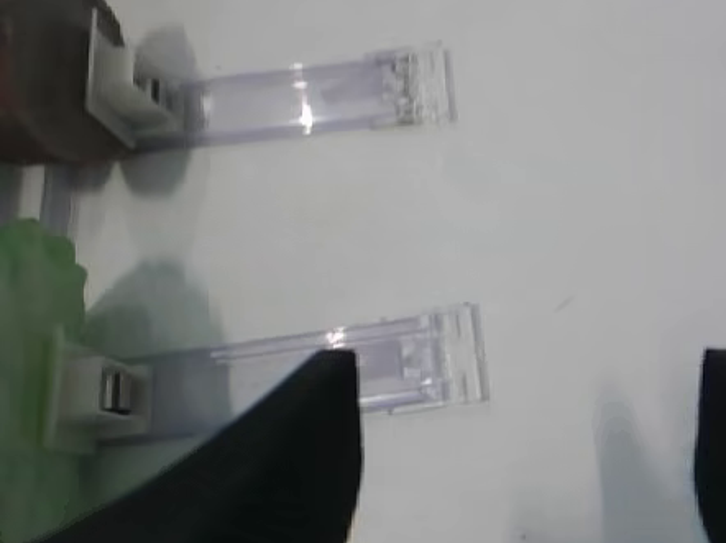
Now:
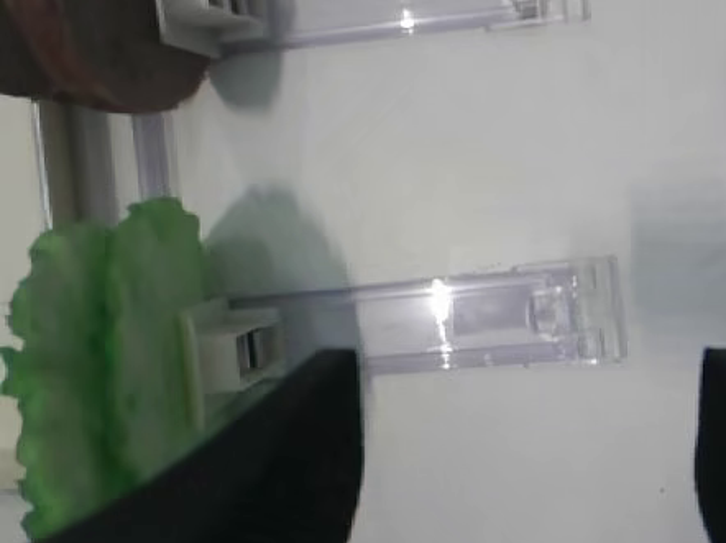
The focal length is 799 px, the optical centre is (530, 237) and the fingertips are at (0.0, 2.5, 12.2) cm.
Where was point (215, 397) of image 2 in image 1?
[72, 423]
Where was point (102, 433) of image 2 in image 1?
out of view
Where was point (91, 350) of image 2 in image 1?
out of view
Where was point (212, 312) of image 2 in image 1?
[84, 349]
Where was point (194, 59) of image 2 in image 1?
[111, 138]
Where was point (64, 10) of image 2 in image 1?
[11, 47]
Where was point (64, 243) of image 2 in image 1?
out of view
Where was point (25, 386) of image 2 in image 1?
out of view
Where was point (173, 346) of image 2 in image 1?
[38, 360]
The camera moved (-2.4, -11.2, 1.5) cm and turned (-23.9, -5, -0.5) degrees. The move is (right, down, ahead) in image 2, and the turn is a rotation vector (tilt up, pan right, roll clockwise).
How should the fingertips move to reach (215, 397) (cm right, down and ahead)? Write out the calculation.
Same point in image 1: (72, 423)
Lens distortion: small
Without the rotation = (72, 423) rotated by (23.9, 5, 0.5) degrees = (164, 80)
Parallax in y = 80 − 397 = -317 px
Pixels from centre = 80 − 237 = -157 px
Depth = (focal length × move down − pixels from centre × move ahead) ÷ parallax = (799 × (-11.2) − (-157) × 1.5) ÷ (-317) = (-8948.8 − (-235.5)) ÷ (-317) = -8713.3 ÷ (-317) = 27.5 cm
Right of the camera = (x − centre x) × depth ÷ focal length = (215 − 530) × 27.5 ÷ 799 = -10.8 cm
Down from the camera = (y − centre y) × depth ÷ focal length = (397 − 237) × 27.5 ÷ 799 = 5.5 cm
Offset = (right, down, depth) − fingertips = (-10.8, 5.5, 27.5) − (0.0, 2.5, 12.2) = (-10.8, 3.0, 15.3) cm
Is that point where the fingertips would close? no
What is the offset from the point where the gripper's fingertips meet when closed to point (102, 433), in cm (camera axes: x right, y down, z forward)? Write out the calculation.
Same point in image 1: out of view, so can't triangulate
Estimated depth ≈ 21.8 cm
Right of the camera ≈ -11.5 cm
Down from the camera ≈ 5.3 cm
Offset = (right, down, depth) − fingertips = (-11.5, 5.3, 21.8) − (0.0, 2.5, 12.2) = (-11.5, 2.8, 9.6) cm
Is that point where the fingertips would close? no
